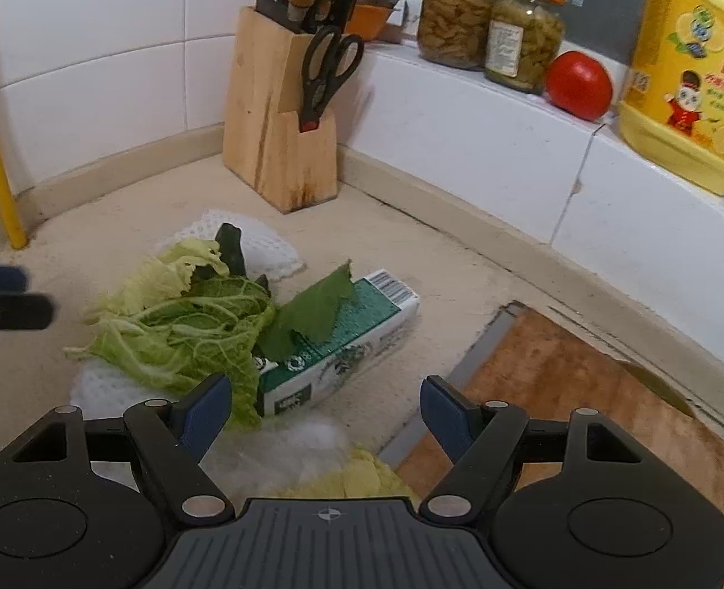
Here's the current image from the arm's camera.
the wooden cutting board at (573, 371) range from camera	26.2cm
Distance (the wooden knife block at (274, 132), the wooden cutting board at (573, 371))	35.2cm
the wooden knife block at (274, 132) z distance from camera	40.1cm
the tomato at (578, 85) z distance from camera	32.2cm
pixel (494, 218) farther than pixel (532, 391) by	17.3cm
pixel (381, 405) range from camera	25.9cm
pixel (128, 117) camera depth	42.0cm
pixel (244, 344) distance to camera	20.3cm
